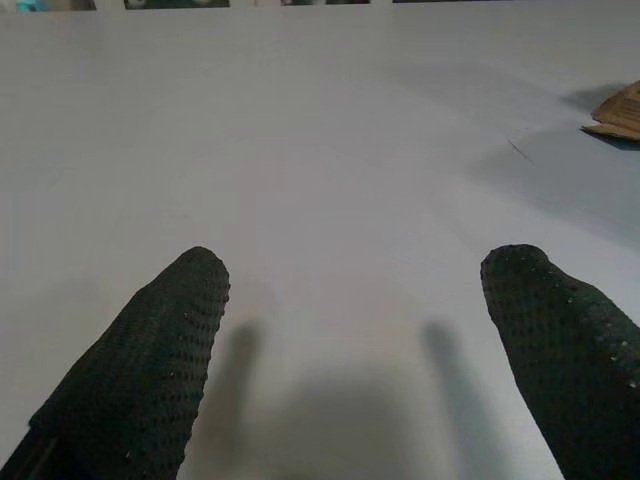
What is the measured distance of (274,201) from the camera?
212 mm

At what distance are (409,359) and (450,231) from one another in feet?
0.258

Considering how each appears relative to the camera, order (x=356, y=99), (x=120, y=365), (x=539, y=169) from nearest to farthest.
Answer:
(x=120, y=365) < (x=539, y=169) < (x=356, y=99)

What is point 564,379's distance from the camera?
0.069 meters

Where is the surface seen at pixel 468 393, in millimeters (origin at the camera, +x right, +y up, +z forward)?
(50, -52, 136)

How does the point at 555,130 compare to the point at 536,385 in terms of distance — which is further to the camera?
the point at 555,130

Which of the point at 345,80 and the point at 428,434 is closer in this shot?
the point at 428,434

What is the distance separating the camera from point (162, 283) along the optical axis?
0.079 metres

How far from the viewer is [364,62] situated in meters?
0.375

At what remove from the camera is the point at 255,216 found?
0.202 m

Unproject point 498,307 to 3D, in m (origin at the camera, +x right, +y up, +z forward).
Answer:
(0.041, -0.015, 0.093)

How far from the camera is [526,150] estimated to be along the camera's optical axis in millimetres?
264

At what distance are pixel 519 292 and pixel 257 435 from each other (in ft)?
0.287

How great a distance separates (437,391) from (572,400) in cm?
7.4

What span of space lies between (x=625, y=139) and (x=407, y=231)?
0.654ft

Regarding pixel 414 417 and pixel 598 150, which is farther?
pixel 598 150

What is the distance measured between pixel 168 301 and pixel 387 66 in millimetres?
354

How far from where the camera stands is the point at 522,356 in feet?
0.271

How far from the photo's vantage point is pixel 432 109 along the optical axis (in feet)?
0.997

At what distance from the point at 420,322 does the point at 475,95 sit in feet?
0.797

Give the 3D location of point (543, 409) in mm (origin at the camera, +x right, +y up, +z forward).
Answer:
(41, -31, 75)

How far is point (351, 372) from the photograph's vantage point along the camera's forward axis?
14.0 cm

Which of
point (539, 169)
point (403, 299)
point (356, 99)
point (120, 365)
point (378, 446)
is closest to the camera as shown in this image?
point (120, 365)
